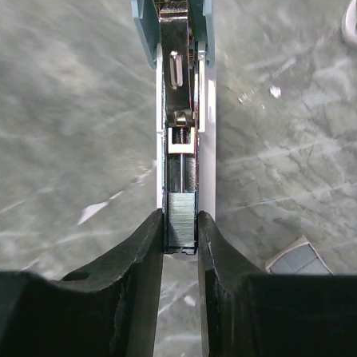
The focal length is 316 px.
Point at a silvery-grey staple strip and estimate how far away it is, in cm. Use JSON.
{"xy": [182, 218], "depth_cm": 14.1}
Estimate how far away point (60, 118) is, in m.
0.207
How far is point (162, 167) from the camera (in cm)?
14.6
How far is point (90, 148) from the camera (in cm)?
20.6
